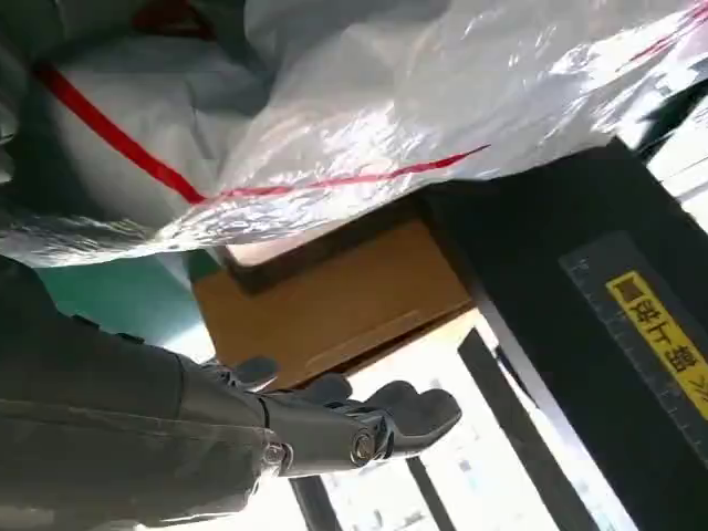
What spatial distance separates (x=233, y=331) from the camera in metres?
0.362

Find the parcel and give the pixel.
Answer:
(361, 112)

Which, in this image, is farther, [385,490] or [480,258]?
[385,490]

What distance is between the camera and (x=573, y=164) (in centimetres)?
34.3

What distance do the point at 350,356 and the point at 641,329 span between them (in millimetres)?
188

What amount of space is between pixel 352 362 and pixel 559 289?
0.152 m

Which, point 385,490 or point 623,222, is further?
point 385,490

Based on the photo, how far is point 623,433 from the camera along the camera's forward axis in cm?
27.9

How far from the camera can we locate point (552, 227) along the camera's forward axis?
0.329m

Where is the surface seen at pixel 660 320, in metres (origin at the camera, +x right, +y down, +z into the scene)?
(0.187, 0.034, 0.299)

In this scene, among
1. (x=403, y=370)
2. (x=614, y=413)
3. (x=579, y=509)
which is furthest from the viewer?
(x=579, y=509)

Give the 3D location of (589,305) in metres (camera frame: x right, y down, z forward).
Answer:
(0.148, 0.026, 0.307)

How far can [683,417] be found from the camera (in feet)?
0.912

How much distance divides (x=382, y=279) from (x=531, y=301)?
4.31 inches

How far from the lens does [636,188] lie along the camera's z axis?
331 mm

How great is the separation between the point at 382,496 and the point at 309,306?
248.9 cm

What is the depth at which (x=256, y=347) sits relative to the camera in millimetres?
356

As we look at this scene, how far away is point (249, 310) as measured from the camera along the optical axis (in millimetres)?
368
